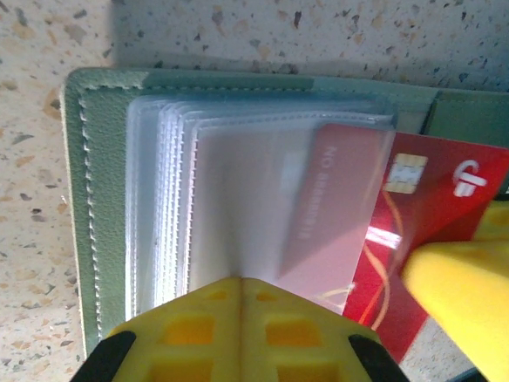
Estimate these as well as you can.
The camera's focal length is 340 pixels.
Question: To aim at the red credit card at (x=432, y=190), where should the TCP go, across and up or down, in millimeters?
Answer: 52 mm to the right and 27 mm up

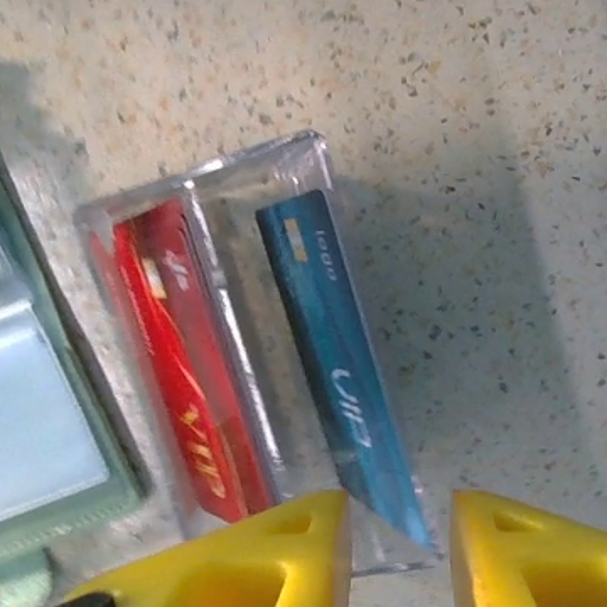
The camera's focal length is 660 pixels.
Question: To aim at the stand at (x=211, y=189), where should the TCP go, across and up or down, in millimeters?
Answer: 57 mm to the left and 7 mm up

